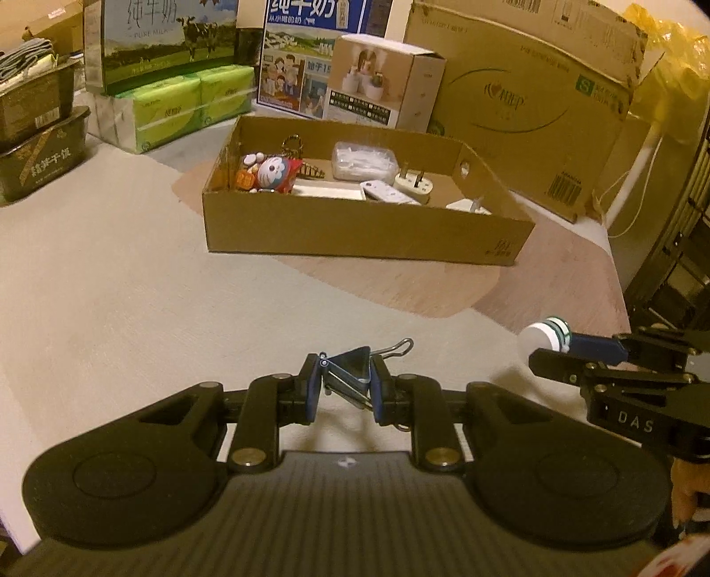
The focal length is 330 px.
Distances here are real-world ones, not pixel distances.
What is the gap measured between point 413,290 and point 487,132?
14.43 inches

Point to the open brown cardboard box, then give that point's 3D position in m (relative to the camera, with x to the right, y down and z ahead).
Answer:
[364,235], at (0.017, -0.042, 0.301)

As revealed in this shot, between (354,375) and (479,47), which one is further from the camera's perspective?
(479,47)

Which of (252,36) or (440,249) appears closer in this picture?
(440,249)

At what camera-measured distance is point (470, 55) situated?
16.48 inches

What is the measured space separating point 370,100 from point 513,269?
1.002ft

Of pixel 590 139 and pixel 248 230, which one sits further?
pixel 590 139

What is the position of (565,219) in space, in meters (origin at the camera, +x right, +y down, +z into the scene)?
(0.398, -0.111, 0.499)

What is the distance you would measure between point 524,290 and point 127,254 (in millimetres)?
423

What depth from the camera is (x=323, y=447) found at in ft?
0.629

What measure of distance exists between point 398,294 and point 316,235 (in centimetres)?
9.1

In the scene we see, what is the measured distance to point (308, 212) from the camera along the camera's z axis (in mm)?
274

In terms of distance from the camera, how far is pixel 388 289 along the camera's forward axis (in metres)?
0.300

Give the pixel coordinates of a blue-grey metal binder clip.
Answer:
(350, 370)

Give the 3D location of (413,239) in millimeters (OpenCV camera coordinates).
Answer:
(65, -40, 311)

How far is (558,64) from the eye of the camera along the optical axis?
0.350m

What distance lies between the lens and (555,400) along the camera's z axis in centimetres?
23.9

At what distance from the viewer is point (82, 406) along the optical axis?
16.5 centimetres

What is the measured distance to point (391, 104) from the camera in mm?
416
